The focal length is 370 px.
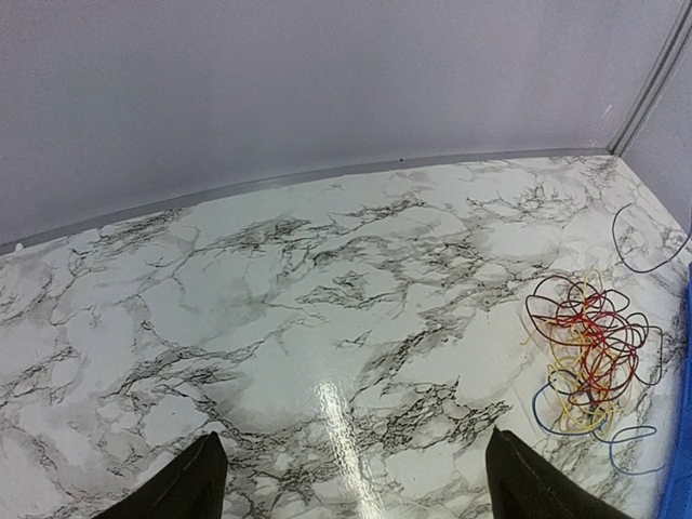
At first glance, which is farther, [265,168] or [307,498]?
[265,168]

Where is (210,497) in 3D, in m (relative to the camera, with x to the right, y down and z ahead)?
(-0.039, 0.063, 0.081)

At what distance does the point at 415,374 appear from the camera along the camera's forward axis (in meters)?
0.305

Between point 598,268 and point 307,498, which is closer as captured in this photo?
point 307,498

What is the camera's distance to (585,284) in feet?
1.259

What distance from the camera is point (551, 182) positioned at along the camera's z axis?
50.0 centimetres

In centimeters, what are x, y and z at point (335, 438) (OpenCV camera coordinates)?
(-1.3, 13.5, 26.6)

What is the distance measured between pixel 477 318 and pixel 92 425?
14.66 inches

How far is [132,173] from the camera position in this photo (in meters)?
0.367

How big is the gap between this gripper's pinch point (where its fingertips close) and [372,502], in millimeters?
192

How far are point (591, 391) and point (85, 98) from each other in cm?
59.3

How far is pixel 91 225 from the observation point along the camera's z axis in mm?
365

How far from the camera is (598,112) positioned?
543 mm

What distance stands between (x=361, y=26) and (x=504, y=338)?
0.350 m

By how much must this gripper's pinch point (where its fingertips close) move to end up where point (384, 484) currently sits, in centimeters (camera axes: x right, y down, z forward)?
(2.3, 11.4, 15.3)

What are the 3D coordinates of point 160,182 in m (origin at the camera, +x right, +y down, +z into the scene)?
(-0.232, -0.103, 0.393)

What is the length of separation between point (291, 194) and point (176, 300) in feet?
0.595

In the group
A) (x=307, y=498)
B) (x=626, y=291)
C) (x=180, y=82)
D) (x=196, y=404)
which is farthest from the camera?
(x=626, y=291)

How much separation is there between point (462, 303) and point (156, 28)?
40.0cm

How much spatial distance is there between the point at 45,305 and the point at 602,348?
2.003 feet

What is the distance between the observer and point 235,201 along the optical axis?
0.406m

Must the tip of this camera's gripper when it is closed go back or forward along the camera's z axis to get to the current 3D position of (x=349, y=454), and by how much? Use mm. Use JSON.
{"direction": "forward", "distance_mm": 166}

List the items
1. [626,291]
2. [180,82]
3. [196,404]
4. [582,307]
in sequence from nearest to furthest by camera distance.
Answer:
1. [196,404]
2. [180,82]
3. [582,307]
4. [626,291]

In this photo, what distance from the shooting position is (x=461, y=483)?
24.9 cm

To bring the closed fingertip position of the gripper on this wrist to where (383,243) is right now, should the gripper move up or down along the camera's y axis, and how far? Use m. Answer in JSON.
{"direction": "up", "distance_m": 0.078}

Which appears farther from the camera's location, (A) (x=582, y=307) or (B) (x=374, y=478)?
(A) (x=582, y=307)

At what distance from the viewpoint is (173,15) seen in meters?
0.252
